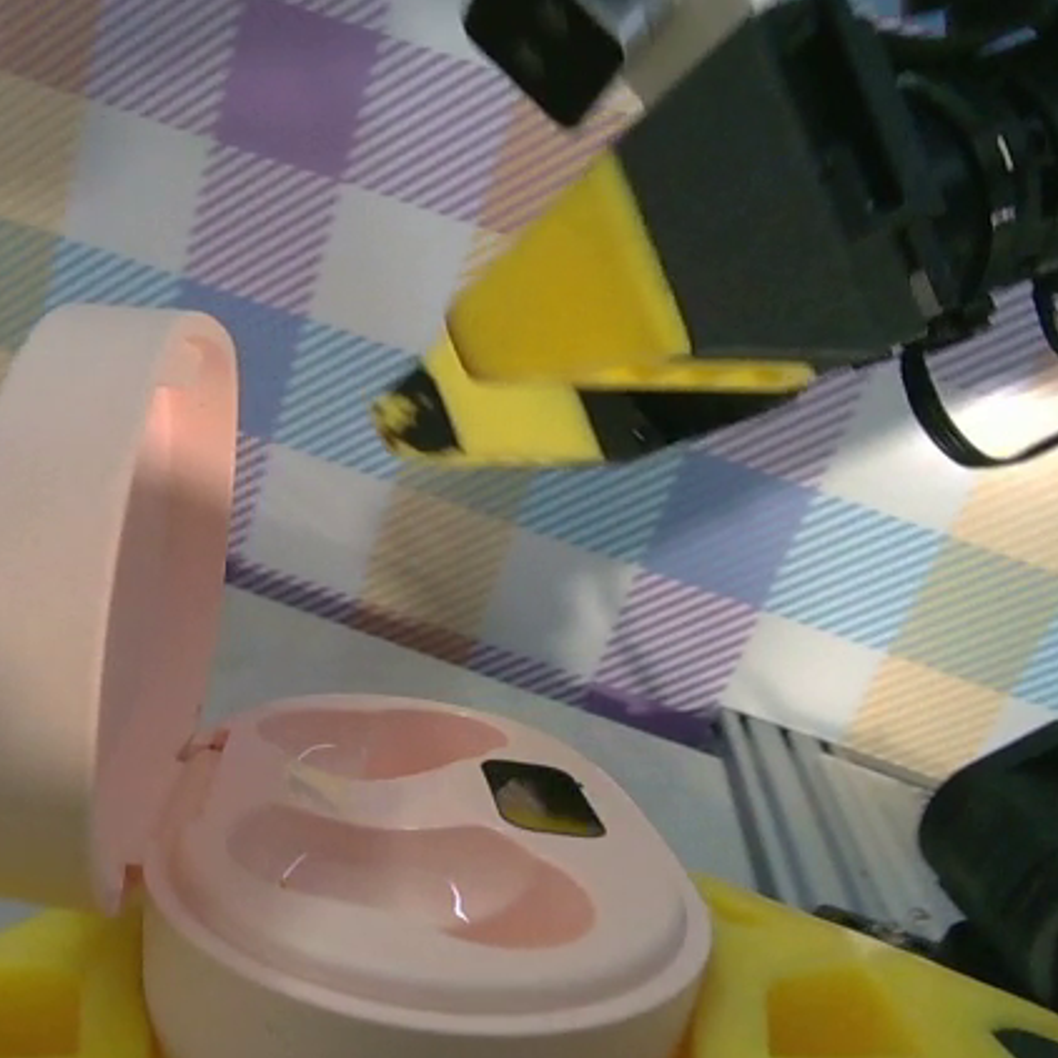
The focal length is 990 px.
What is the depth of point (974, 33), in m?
0.229
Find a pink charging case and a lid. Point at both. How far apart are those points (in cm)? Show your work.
Pink charging case: at (429, 943), depth ~ 5.6 cm
Lid: at (89, 562), depth ~ 5.4 cm
Offset in the image plane ~ 2.9 cm
Depth offset = 5.6 - 5.4 = 0.2 cm
Straight-line distance = sqrt(offset in the image plane**2 + depth offset**2) = sqrt(2.9**2 + 0.2**2) = 2.9 cm
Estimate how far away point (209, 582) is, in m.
0.101
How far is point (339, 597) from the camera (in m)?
0.704
